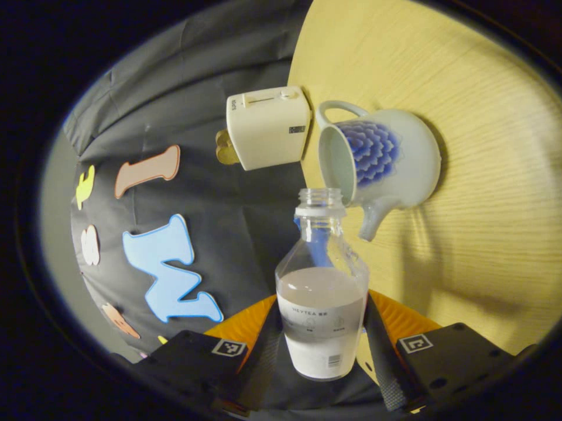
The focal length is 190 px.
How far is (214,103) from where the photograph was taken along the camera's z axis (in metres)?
0.616

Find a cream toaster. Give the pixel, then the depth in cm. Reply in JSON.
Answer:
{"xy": [266, 126], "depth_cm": 32.8}

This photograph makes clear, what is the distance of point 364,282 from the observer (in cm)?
9.2

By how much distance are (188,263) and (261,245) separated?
249 mm

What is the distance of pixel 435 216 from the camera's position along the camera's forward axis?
0.351ft

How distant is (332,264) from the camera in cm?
9.5

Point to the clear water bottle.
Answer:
(321, 292)

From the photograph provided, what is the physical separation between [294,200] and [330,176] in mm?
420

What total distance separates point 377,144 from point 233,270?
0.537 m

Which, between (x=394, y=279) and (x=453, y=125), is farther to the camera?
(x=394, y=279)

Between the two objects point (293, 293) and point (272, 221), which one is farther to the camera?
point (272, 221)

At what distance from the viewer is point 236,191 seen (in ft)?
1.839

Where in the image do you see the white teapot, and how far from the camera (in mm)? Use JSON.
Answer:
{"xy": [386, 158], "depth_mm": 87}

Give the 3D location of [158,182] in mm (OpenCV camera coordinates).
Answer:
(-448, -112, 563)

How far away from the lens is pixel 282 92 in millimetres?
304

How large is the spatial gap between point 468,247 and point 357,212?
0.637 feet

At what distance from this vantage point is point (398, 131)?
87 millimetres

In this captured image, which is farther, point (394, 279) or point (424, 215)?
point (394, 279)

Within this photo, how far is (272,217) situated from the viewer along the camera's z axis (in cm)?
55.1

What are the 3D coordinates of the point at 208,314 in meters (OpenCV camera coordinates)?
(-0.258, 0.380, 0.495)
